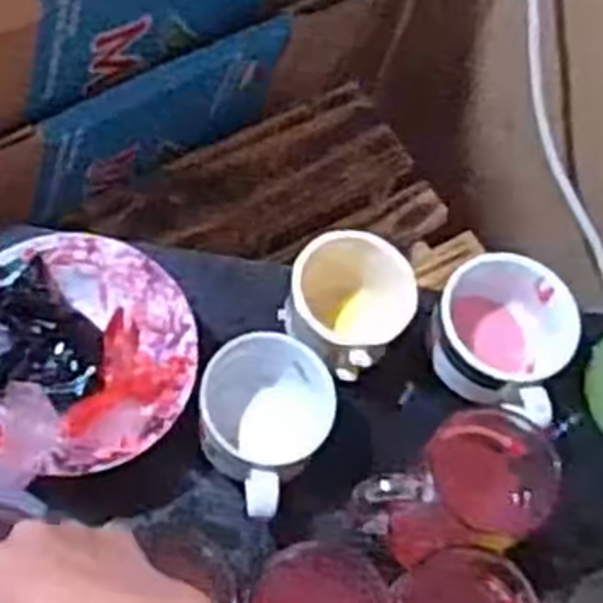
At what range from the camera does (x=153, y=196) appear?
2.864 ft

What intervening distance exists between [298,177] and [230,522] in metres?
0.349

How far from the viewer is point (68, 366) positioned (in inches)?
25.74

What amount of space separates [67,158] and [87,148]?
21 mm

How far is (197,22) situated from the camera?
2.700 ft

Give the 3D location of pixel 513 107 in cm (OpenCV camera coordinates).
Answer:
(19.9, -18.4, 101.9)

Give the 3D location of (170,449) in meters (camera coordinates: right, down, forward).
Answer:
(-0.084, 0.094, 0.685)

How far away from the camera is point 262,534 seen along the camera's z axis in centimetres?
66.3

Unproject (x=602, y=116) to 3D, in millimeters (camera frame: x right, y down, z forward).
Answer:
(269, -168, 982)

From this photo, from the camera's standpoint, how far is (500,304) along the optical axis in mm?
748

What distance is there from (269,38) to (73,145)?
204 millimetres

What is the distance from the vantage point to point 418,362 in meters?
0.723

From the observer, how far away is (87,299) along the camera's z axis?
0.698 m

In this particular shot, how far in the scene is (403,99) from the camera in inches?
42.53

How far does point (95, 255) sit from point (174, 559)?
196mm

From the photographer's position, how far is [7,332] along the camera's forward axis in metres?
0.649
